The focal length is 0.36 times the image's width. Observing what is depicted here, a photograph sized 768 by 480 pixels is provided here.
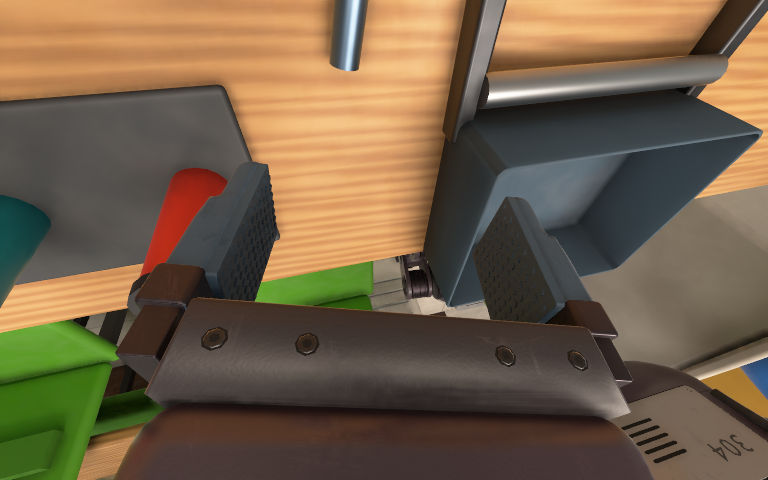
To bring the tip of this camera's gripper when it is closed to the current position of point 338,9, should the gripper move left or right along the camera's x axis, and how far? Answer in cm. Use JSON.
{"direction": "left", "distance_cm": 2.4}

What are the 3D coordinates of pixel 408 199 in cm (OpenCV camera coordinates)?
(2.4, -4.0, 29.1)

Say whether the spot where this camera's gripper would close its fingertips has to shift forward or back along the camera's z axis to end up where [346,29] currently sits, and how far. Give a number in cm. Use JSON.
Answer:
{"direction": "forward", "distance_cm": 2.7}

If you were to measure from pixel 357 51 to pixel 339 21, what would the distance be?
0.017 meters

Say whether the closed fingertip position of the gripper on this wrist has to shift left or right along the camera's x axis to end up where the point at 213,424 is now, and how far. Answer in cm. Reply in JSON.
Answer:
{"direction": "left", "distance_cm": 2.9}

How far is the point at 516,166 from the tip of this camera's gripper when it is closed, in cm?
9.9

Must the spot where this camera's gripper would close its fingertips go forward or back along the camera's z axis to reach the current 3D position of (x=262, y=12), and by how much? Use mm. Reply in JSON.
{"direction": "forward", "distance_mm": 27}

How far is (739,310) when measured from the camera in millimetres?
649

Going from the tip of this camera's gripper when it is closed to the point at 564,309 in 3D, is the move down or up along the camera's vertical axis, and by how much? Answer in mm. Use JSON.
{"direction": "down", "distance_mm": 32}

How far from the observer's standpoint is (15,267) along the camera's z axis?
17.8 centimetres

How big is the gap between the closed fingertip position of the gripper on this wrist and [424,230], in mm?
208

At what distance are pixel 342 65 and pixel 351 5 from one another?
0.093 feet

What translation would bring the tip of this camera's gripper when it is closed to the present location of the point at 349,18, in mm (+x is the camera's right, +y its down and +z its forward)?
(-19, -105, 24)

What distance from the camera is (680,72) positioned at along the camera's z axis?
8.57 inches

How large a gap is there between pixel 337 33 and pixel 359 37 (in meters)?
0.012

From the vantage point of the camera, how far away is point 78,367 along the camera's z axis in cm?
87.6

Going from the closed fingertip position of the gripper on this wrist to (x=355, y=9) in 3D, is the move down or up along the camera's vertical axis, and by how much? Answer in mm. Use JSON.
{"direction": "up", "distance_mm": 108}

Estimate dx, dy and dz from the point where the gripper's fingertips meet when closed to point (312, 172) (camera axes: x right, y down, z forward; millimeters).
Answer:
(-58, -44, 109)

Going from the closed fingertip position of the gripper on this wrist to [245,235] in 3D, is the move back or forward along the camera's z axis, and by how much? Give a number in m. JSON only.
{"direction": "back", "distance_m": 0.038}

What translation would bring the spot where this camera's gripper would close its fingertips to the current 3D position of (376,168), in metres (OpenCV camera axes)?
(-0.007, -0.050, 0.122)
